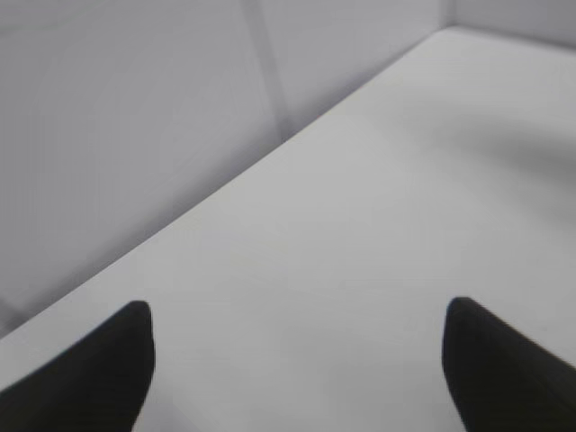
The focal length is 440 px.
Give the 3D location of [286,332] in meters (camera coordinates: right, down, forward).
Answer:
(-0.001, 0.108, 0.366)

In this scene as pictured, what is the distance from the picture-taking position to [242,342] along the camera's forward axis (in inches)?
14.34

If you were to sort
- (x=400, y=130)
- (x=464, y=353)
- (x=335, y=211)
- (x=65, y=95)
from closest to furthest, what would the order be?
(x=464, y=353), (x=65, y=95), (x=335, y=211), (x=400, y=130)

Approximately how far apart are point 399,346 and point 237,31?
33.0cm

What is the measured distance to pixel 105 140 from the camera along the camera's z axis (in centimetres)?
38.8

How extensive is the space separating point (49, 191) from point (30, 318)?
0.13 meters

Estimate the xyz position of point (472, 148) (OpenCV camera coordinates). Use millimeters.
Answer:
(212, -61, 512)

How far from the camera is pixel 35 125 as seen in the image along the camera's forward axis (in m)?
0.34

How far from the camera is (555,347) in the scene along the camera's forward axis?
13.16 inches

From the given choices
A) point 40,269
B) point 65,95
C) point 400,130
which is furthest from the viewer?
point 400,130

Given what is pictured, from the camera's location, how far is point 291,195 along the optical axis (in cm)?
48.4

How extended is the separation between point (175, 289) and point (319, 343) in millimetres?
145

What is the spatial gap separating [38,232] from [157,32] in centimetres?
19.9

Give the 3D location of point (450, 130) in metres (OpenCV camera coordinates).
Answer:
(0.197, -0.087, 0.540)

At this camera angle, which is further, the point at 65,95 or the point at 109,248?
the point at 109,248

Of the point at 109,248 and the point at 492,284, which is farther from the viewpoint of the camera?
the point at 109,248

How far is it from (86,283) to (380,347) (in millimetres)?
280

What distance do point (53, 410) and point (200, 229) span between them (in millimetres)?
396

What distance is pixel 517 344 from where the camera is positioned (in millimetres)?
86

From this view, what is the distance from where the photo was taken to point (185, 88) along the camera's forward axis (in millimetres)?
428

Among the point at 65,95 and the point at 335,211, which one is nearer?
the point at 65,95

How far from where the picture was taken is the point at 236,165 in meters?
0.52

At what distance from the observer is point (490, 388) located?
0.284 feet
